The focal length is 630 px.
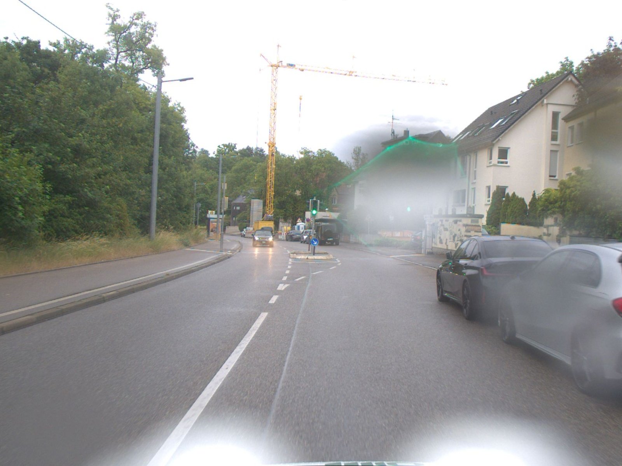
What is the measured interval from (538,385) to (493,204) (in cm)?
4133

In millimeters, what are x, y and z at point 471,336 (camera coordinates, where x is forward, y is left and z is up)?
(9186, -2376, -1454)

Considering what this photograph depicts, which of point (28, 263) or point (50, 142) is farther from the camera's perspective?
point (50, 142)

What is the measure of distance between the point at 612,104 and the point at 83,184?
25.2m

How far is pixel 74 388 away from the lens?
6.16 m

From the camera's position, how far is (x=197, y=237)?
46901mm

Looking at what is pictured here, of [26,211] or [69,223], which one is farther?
[69,223]

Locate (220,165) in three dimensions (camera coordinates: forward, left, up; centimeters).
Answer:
(6921, 990, 706)

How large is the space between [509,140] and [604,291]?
42.9m

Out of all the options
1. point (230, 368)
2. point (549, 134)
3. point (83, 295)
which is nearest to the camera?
point (230, 368)

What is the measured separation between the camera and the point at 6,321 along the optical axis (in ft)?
30.7

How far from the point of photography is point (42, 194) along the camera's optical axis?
22286mm

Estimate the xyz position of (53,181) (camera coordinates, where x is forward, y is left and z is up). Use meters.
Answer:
(24.18, 9.68, 1.85)

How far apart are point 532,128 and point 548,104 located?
2045mm

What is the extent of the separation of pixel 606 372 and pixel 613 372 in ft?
0.26

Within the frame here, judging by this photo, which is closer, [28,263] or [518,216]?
[28,263]

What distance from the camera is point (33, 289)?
1346 centimetres

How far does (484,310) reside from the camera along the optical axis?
1054 centimetres

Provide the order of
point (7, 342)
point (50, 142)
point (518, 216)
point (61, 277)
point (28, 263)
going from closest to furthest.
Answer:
point (7, 342)
point (61, 277)
point (28, 263)
point (50, 142)
point (518, 216)

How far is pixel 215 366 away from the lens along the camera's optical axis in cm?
709

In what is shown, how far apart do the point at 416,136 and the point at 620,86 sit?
63250mm

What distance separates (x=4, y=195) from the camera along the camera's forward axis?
57.8 ft

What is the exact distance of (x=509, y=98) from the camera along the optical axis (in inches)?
2250
